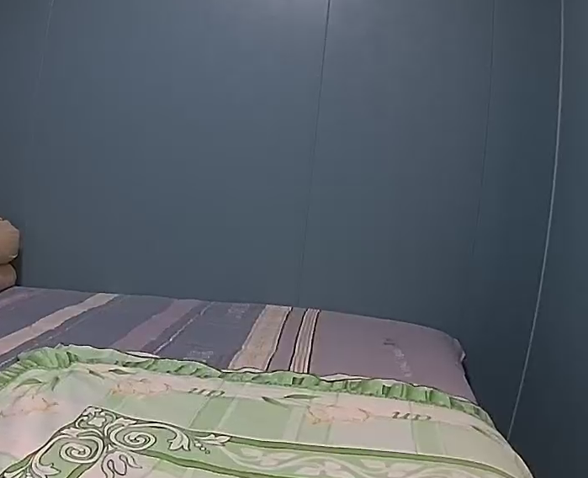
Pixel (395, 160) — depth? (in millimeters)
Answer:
I'd say 1802 millimeters.
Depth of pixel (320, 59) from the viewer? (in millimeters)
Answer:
Estimated at 1831 millimeters.
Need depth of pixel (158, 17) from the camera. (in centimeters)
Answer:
192.3 centimeters from the camera.
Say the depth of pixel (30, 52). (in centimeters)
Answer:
It's roughly 201.9 centimeters from the lens.
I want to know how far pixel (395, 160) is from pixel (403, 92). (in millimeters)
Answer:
Roughly 253 millimeters.
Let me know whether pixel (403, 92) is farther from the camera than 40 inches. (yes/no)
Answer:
yes
